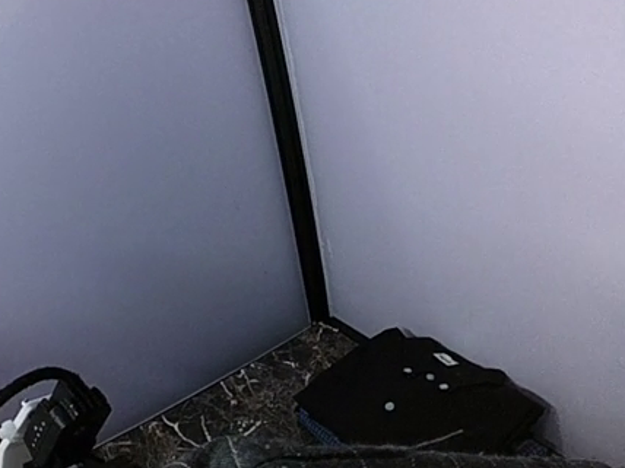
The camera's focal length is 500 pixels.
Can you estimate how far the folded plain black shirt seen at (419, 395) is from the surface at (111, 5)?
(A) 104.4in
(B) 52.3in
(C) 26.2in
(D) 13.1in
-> (C)
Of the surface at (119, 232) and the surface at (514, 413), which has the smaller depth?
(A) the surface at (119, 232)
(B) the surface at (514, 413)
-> (B)
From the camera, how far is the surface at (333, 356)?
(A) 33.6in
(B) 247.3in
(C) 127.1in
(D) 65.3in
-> (A)
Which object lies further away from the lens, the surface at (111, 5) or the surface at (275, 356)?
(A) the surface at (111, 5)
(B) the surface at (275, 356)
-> (B)
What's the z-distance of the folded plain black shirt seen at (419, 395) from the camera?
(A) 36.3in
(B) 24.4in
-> (B)
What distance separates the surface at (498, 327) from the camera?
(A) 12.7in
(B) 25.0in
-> (B)
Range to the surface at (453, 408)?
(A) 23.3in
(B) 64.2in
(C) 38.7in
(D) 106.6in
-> (A)
